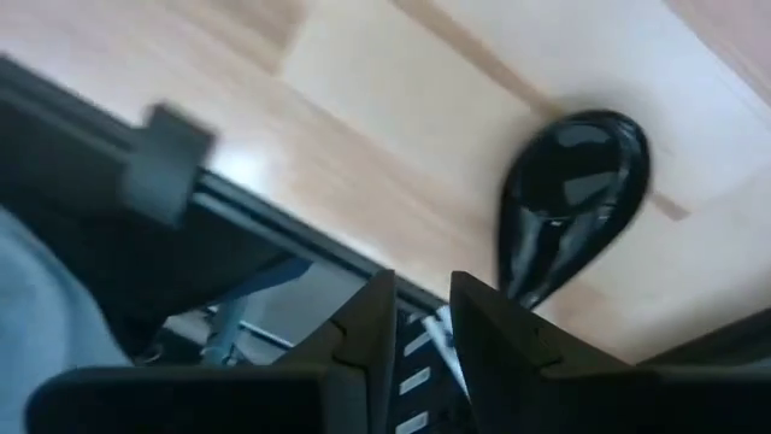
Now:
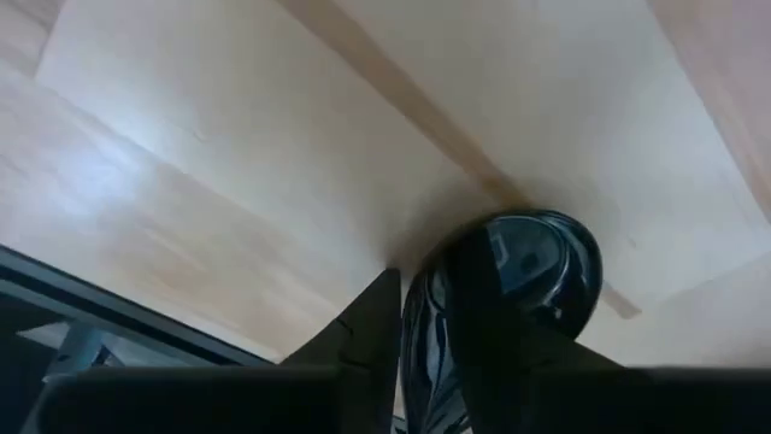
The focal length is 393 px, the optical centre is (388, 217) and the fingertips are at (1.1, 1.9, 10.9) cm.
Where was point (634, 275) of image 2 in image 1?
[678, 178]
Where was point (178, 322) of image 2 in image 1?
[339, 244]
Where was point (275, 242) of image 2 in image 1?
[404, 176]
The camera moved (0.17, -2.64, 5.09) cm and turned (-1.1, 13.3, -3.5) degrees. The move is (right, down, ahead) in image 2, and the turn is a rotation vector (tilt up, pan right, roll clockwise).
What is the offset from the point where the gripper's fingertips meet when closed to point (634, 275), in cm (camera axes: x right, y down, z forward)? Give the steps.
Match in image 1: (678, 178)
Lens distortion: small
Without the rotation = (678, 178) rotated by (1.1, -13.3, 3.5) degrees = (558, 189)
Shift in y = 189 - 275 = -86 px
Pixels from centre = 189 - 217 = -28 px
Depth = (focal length * move down - pixels from centre * move ahead) / shift = (393 * (-2.64) - (-28) * 5.09) / (-86) = (-1037.52 - (-142.52)) / (-86) = -895 / (-86) = 10.4 cm
Right of the camera = (x - centre x) * depth / focal length = (634 - 388) * 10.4 / 393 = 6.5 cm
Down from the camera = (y - centre y) * depth / focal length = (275 - 217) * 10.4 / 393 = 1.5 cm
Offset = (right, down, depth) - fingertips = (6.5, 1.5, 10.4) - (1.1, 1.9, 10.9) = (5.4, -0.4, -0.5) cm
Between the fingers? no
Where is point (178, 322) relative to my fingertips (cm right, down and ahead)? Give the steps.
Match in image 1: (339, 244)
Lens distortion: small
Without the rotation = (339, 244) rotated by (1.1, -13.3, 3.5) degrees = (240, 232)
Shift in y = 232 - 322 = -90 px
Pixels from centre = 232 - 217 = 15 px
Depth = (focal length * move down - pixels from centre * move ahead) / shift = (393 * (-2.64) - 15 * 5.09) / (-90) = (-1037.52 - 76.35) / (-90) = -1113.87 / (-90) = 12.4 cm
Right of the camera = (x - centre x) * depth / focal length = (178 - 388) * 12.4 / 393 = -6.6 cm
Down from the camera = (y - centre y) * depth / focal length = (322 - 217) * 12.4 / 393 = 3.3 cm
Offset = (right, down, depth) - fingertips = (-6.6, 3.3, 12.4) - (1.1, 1.9, 10.9) = (-7.7, 1.4, 1.5) cm
Between the fingers? no
